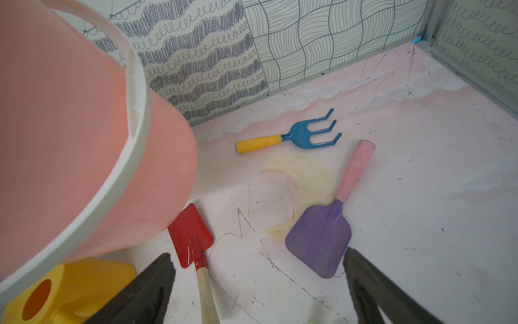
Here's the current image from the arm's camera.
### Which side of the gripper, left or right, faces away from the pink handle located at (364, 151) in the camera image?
left

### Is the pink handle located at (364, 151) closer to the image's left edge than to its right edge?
no

